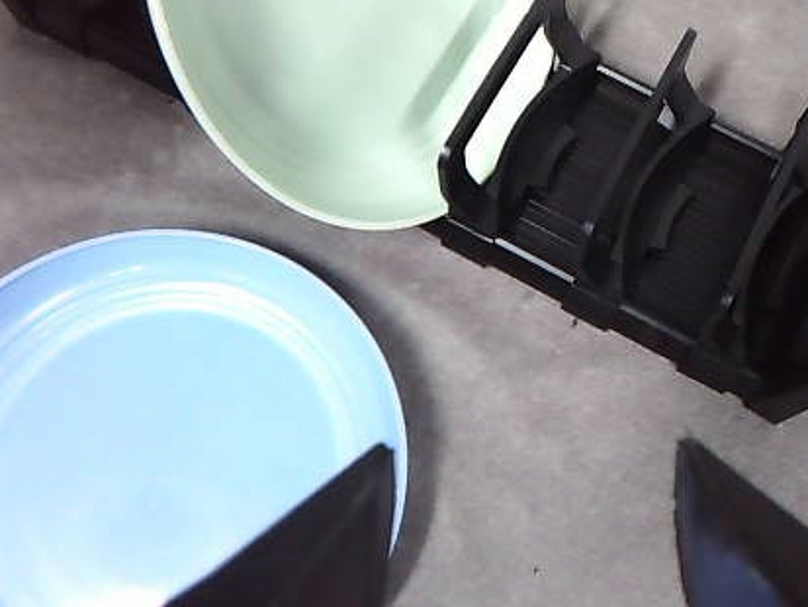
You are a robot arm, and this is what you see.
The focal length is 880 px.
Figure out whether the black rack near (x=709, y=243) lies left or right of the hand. right
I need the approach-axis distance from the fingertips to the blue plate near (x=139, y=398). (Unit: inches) 8.4
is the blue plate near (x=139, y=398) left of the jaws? yes
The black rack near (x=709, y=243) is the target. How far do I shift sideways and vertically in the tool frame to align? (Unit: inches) right: 3.2, down: 2.7
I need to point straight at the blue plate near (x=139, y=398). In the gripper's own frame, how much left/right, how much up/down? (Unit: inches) left: 6.3, down: 4.4
